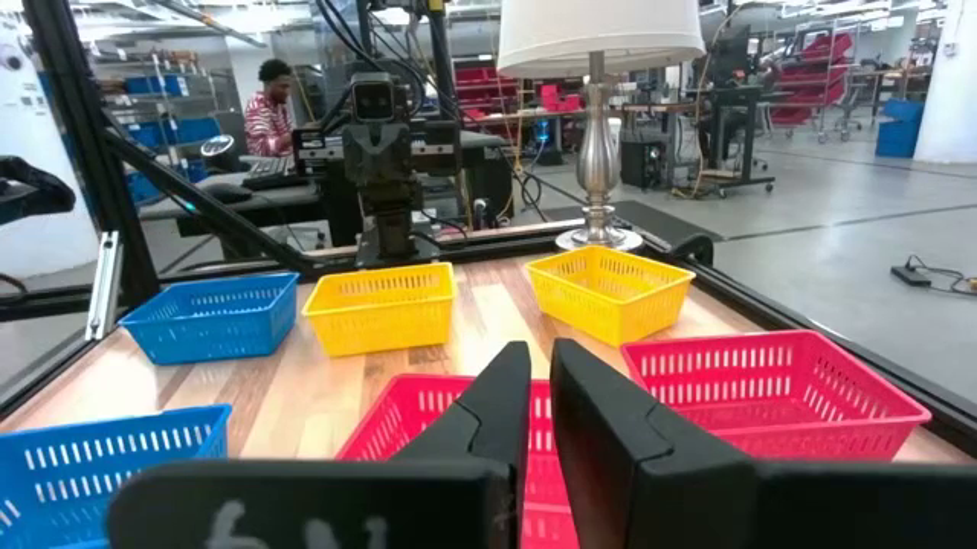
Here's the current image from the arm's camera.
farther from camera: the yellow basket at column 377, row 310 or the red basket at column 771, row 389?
The yellow basket.
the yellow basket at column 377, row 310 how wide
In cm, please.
Roughly 14.2 centimeters.
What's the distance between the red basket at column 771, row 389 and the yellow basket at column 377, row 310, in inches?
Roughly 14.0 inches.
